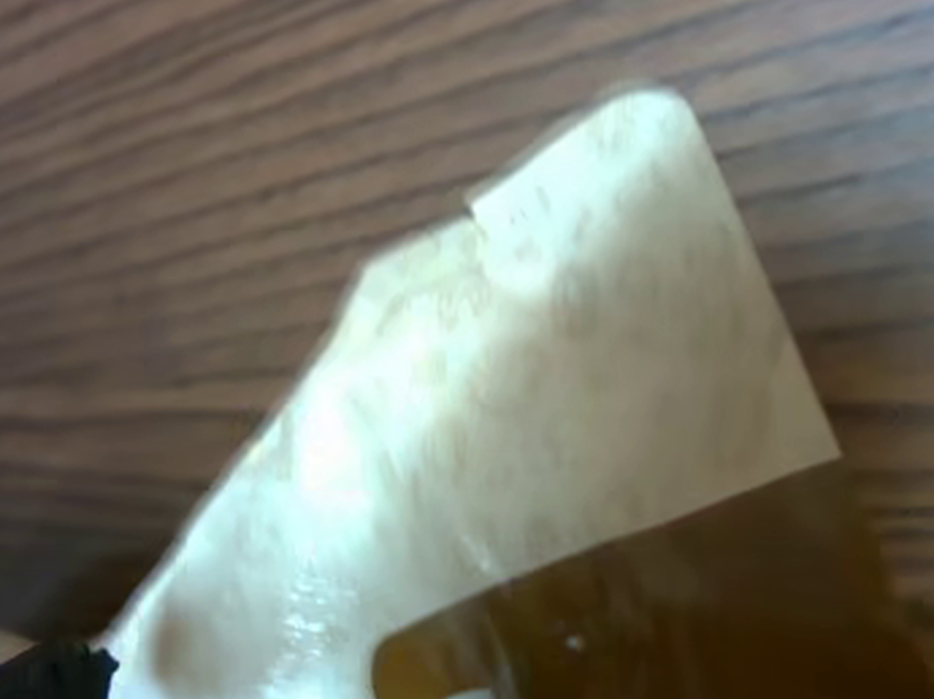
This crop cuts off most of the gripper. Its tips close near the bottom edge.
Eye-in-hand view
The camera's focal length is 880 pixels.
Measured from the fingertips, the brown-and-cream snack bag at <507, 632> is 5.9 centimetres away.
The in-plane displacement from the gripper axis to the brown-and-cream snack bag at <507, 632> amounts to 1.1 centimetres left and 3.4 centimetres down.
